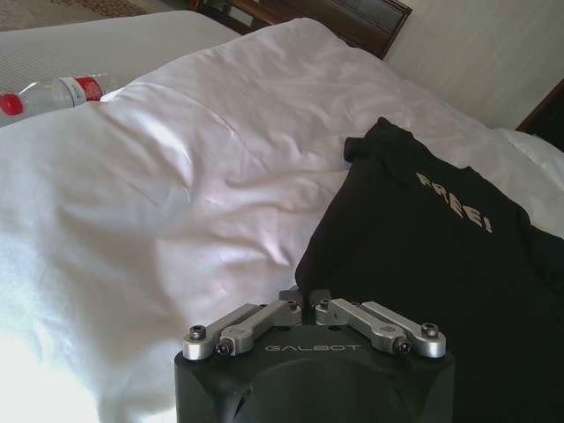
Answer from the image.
**Question:** Straight-line distance, pixel (x=162, y=108) to pixel (x=166, y=55)?
(A) 30in
(B) 56in
(C) 194in
(D) 104in
**Answer:** (A)

**Question:** Is the distance from the camera to pixel (x=141, y=400) smaller than the distance from the camera to pixel (x=166, y=55)?
(A) No
(B) Yes
**Answer:** (B)

**Question:** How far away does pixel (x=162, y=108) sit from the point where this was shot?
(A) 3in
(B) 15in
(C) 33in
(D) 7in
**Answer:** (B)

**Question:** From where the camera stands, is pixel (x=66, y=277) or pixel (x=323, y=186) closer?
(A) pixel (x=323, y=186)
(B) pixel (x=66, y=277)
**Answer:** (B)

**Question:** Depth check: is pixel (x=244, y=251) in front of pixel (x=33, y=382) from the camera's point of view?
(A) No
(B) Yes
**Answer:** (A)

**Question:** Pixel (x=141, y=400) to pixel (x=244, y=251), how far?
(A) 6in
(B) 13in
(C) 28in
(D) 59in
**Answer:** (A)

